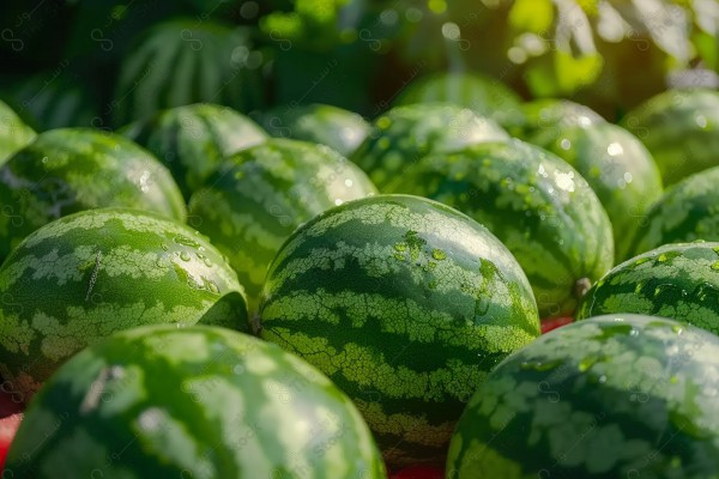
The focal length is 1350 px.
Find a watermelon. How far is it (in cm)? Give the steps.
Position in the image: (399, 313)
Opposite edges: (296, 231), (483, 377)
Span in the image = √((483 − 296)² + (377 − 231)²) = 237 px
Actual span ≈ 21.5 cm
Distance = focal length × actual span / span in the image = 1350 × 21.5 / 237 = 122.5 cm
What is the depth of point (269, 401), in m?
0.983
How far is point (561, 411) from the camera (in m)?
1.037
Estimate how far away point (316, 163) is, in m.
1.565
